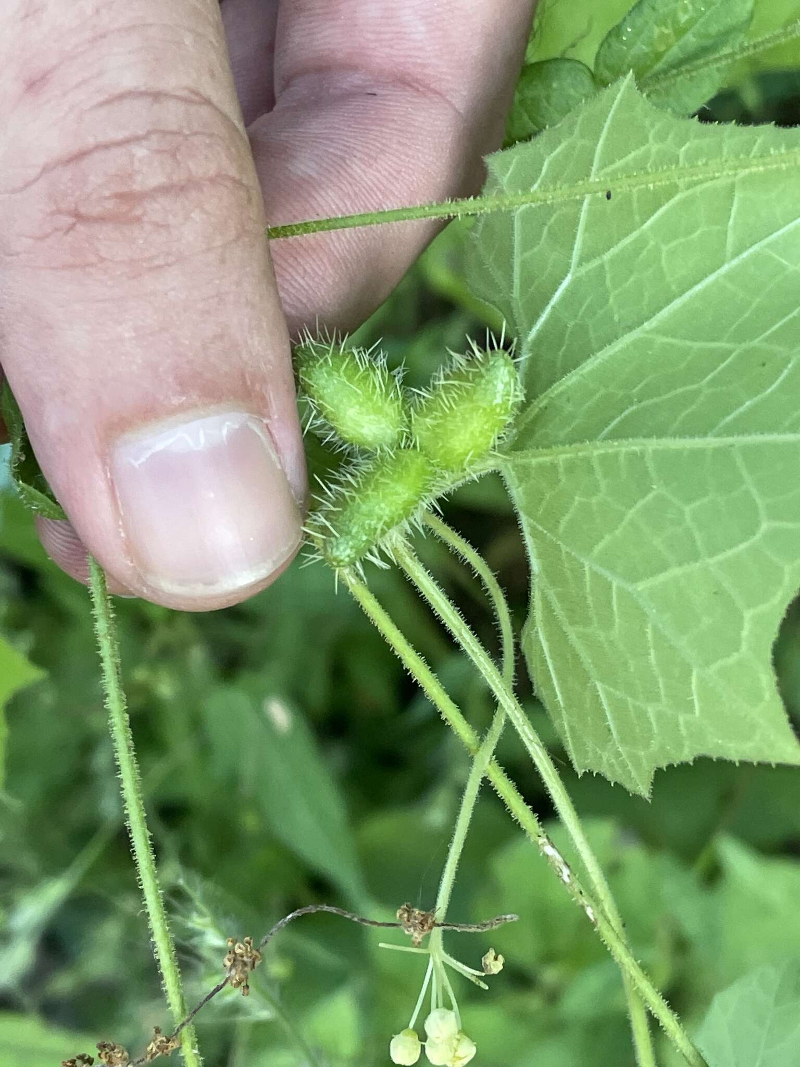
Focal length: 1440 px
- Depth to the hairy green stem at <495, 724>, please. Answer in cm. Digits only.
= 11.8
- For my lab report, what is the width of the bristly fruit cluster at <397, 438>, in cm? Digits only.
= 1.7
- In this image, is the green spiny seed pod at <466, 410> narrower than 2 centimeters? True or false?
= True.
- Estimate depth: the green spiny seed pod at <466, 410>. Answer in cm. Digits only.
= 11.5
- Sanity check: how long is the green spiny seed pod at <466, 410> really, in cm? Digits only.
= 1.1
